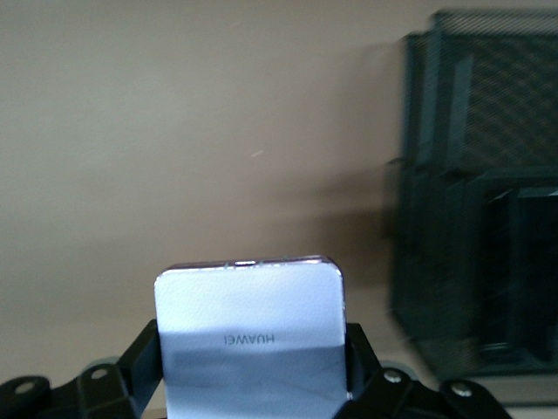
In this image, the depth of the point at (382, 43) is roughly 362 mm.
The point at (242, 79) has a depth from the camera of 365 mm.
As for the point at (425, 401) and the point at (249, 333), the farther away is the point at (249, 333).
As far as I can tell, the point at (266, 103) is 371 mm from the camera.
The point at (124, 161) has a depth from the camera of 377 mm.
